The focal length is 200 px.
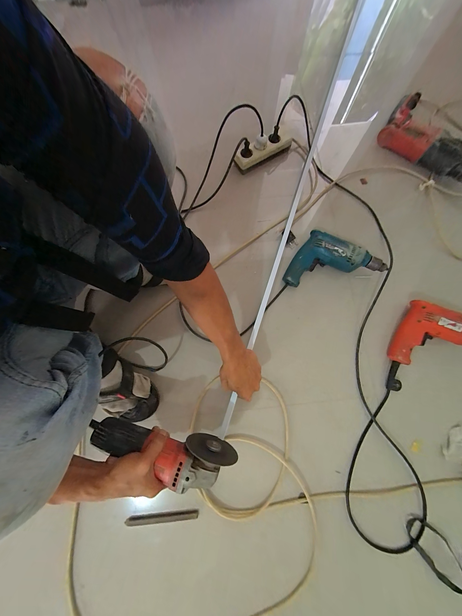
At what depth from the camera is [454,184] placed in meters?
0.610

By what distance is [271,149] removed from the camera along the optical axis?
2.043ft

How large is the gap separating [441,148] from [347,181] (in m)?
0.257

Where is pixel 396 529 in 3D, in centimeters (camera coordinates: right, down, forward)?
(36.4, 48.6, 43.6)

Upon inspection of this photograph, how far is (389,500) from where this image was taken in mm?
448

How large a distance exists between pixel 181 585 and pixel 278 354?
53.2 centimetres

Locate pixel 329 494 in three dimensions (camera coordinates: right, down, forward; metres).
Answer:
(0.225, 0.424, 0.452)

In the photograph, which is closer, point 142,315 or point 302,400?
point 302,400

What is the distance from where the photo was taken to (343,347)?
0.519m

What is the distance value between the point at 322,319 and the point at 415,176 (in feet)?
1.813

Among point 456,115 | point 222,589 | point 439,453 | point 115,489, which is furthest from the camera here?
point 456,115

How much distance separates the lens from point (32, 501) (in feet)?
0.505

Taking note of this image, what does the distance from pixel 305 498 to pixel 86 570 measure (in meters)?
0.495

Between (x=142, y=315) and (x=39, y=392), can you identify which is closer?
(x=39, y=392)

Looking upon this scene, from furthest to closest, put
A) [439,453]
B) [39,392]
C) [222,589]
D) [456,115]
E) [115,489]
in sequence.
[456,115], [439,453], [222,589], [115,489], [39,392]

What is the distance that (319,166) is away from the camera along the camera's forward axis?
63.5cm

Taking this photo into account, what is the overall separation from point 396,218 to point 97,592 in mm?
1297

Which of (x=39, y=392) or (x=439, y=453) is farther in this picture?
(x=439, y=453)

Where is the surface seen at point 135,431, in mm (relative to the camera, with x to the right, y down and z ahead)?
(-183, 237, 380)

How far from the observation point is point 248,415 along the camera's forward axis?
48.8cm

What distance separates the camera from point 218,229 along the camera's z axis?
59.1cm

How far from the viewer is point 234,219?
59.6 cm

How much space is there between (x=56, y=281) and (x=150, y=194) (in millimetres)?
256
